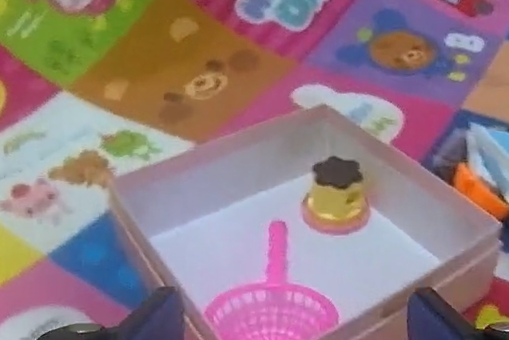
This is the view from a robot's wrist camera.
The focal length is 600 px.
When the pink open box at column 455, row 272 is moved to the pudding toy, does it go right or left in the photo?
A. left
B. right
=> A. left
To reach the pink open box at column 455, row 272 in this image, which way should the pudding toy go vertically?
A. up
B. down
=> B. down
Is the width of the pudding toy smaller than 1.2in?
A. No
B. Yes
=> A. No
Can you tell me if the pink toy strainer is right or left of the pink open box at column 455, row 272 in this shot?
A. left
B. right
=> A. left
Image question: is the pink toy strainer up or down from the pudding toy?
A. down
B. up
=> A. down
